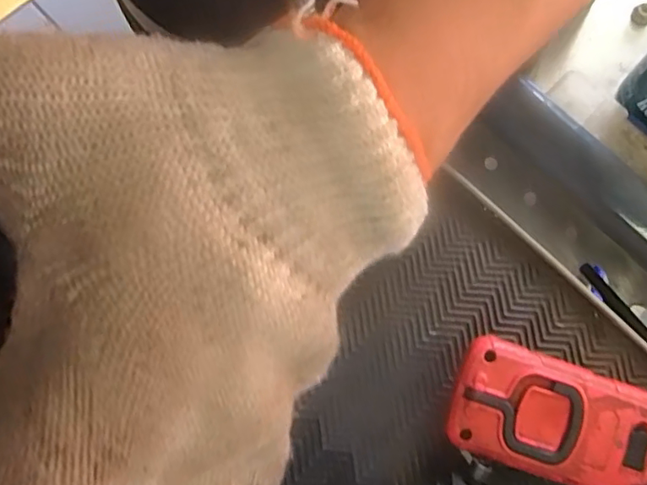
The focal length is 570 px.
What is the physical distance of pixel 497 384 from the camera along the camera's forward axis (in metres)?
0.28

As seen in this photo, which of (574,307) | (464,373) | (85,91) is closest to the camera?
(85,91)

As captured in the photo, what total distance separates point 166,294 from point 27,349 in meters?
0.03

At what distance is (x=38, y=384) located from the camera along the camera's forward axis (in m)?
0.11

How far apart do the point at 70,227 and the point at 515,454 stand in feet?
0.78

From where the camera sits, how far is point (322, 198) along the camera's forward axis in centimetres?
13.2

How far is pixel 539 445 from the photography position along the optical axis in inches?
10.73

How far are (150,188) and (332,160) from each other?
0.128 ft

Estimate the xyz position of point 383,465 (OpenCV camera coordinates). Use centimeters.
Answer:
(3.3, 11.9, 31.0)

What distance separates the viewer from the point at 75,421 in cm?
11.2

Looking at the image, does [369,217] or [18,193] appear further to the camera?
[369,217]

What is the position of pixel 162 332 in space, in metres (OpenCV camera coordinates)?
(-0.031, 0.017, 0.117)

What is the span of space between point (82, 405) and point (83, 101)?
57 millimetres

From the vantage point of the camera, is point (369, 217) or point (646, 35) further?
point (646, 35)

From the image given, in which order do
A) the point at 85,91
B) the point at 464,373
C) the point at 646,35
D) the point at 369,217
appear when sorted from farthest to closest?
the point at 646,35 > the point at 464,373 > the point at 369,217 > the point at 85,91

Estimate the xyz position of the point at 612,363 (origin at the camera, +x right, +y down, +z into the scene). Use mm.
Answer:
(162, 68, 305)

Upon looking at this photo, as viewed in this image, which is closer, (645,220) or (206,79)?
(206,79)

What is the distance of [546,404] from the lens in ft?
0.90

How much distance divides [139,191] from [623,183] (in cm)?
31.5

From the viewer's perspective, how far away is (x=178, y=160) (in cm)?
11.9

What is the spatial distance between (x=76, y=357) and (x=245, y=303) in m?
0.03

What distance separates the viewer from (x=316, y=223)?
0.436ft

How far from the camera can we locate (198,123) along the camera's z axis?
121 millimetres
